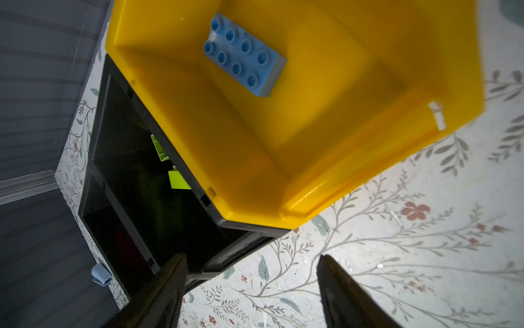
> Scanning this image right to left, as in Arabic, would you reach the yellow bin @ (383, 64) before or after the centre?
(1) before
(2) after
1
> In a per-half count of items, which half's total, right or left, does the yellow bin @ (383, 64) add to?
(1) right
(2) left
1
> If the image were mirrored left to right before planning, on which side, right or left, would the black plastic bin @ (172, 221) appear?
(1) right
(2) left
1
